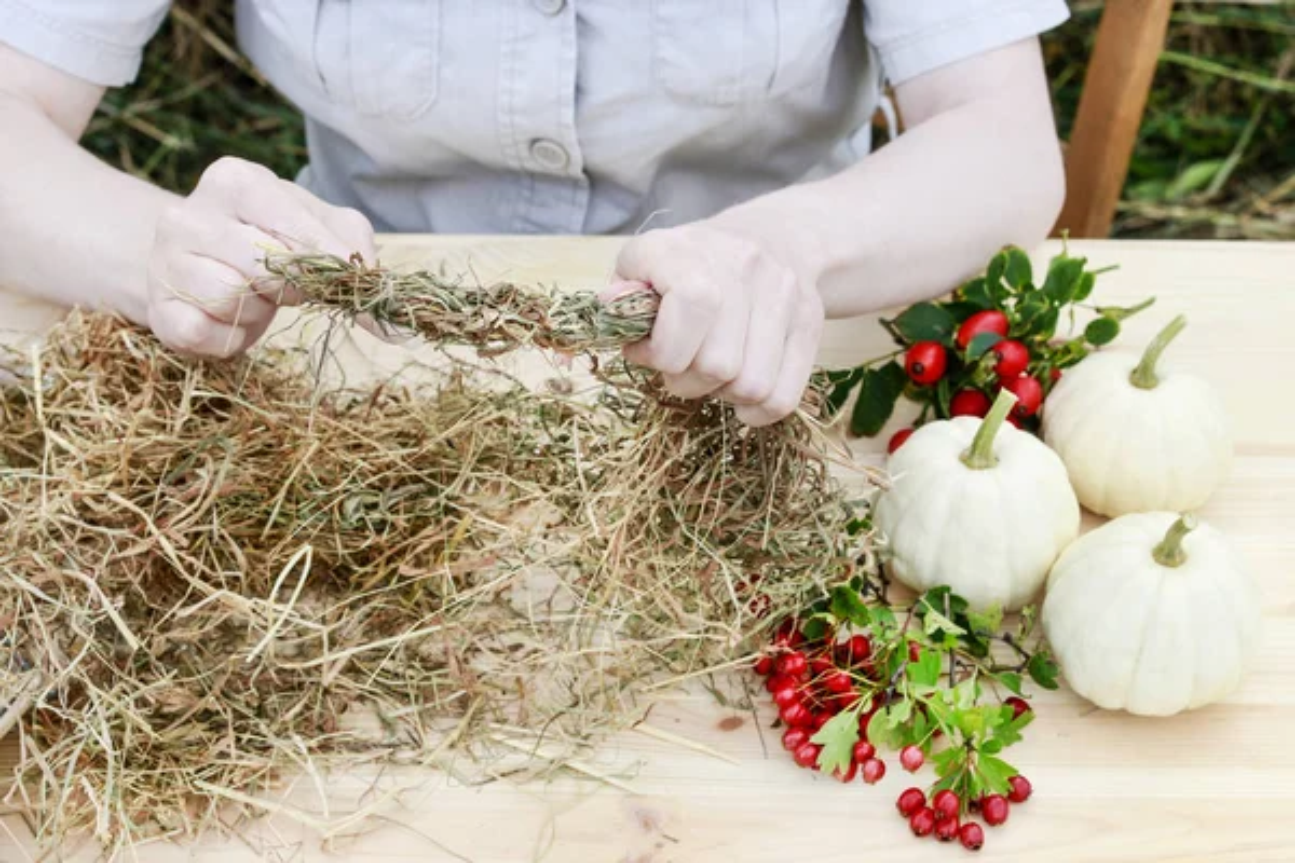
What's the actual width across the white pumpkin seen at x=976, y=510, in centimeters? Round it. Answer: 8 centimeters
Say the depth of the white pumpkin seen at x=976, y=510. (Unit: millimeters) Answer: 853 millimeters
